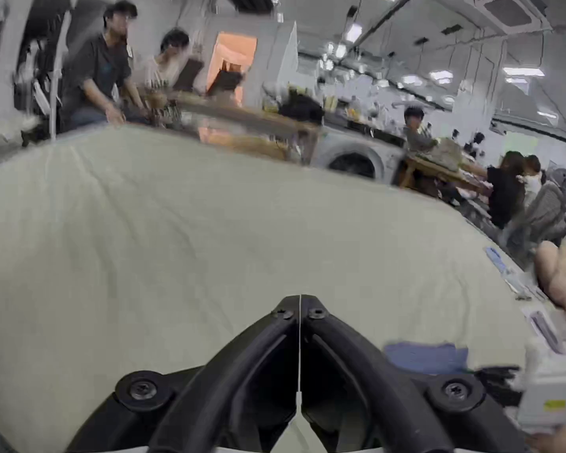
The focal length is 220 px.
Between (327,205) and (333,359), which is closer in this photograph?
(333,359)

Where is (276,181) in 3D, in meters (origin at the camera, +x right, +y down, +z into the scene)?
(-0.014, -0.099, 0.489)

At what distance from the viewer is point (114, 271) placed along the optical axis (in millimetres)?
212

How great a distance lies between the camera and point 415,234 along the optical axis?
528mm

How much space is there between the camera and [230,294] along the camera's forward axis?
0.834ft

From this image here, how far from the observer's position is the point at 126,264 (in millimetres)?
224

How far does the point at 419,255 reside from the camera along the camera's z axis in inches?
17.99

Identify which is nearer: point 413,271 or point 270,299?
point 270,299

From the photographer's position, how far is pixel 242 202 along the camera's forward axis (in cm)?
38.6

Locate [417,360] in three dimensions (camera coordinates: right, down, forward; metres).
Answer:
(0.184, 0.198, 0.249)

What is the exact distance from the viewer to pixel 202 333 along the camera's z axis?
0.208 meters

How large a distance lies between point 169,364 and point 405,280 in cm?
38.7

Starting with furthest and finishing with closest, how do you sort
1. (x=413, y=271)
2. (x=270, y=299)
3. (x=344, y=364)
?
(x=413, y=271)
(x=270, y=299)
(x=344, y=364)

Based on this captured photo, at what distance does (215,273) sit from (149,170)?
0.239 metres

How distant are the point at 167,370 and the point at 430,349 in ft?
1.144

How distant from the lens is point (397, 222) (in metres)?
0.543

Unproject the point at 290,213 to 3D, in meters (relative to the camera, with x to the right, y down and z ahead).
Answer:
(0.014, -0.023, 0.413)

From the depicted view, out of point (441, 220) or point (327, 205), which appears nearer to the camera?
point (327, 205)

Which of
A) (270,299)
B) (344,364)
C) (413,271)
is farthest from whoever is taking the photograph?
(413,271)

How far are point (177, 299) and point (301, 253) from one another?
0.630 feet

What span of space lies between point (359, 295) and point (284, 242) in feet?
0.461

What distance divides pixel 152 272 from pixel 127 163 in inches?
9.58

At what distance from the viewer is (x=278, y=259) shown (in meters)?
0.319
